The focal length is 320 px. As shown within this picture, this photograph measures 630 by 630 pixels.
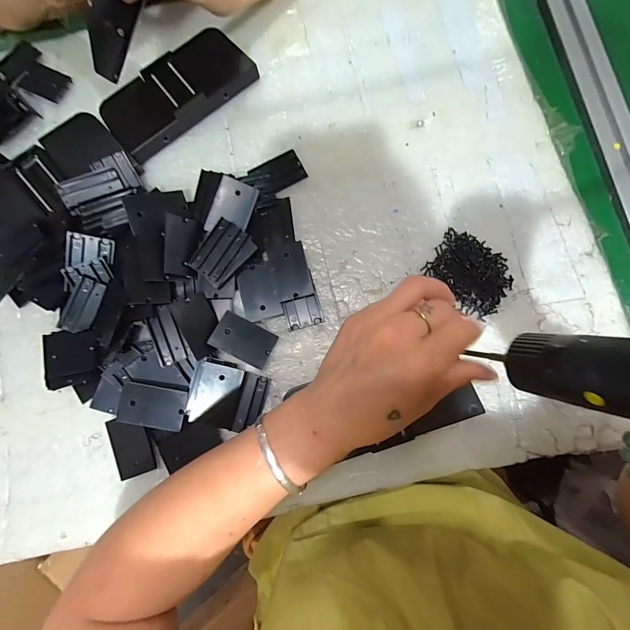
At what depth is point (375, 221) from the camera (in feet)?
1.07

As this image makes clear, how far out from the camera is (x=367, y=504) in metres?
0.33

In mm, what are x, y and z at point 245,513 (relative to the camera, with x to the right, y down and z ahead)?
(-44, 124, 201)

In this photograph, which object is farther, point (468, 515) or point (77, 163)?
point (77, 163)

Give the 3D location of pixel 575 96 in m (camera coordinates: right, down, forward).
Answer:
(0.278, -0.233, 0.345)

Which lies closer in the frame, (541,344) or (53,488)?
(541,344)

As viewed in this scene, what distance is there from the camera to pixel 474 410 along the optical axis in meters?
0.28

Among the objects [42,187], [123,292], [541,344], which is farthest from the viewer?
[42,187]

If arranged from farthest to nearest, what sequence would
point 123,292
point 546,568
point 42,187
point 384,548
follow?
point 42,187
point 123,292
point 384,548
point 546,568

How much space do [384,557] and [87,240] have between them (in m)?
0.35

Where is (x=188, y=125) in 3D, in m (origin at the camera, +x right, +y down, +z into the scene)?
(-0.137, -0.205, 0.349)

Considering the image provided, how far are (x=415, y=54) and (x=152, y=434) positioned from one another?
47.8 cm

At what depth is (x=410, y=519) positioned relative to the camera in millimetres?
303

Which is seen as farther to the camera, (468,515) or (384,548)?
(468,515)

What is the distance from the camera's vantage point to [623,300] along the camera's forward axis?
311 millimetres

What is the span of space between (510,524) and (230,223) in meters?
0.36

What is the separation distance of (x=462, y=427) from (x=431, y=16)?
1.447ft

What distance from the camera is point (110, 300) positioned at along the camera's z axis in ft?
0.95

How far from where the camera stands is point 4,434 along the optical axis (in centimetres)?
31.4

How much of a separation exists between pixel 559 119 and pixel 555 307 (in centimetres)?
20.1

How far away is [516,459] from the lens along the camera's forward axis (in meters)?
0.29

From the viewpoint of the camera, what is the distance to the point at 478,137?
1.095 feet

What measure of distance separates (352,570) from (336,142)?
1.225ft
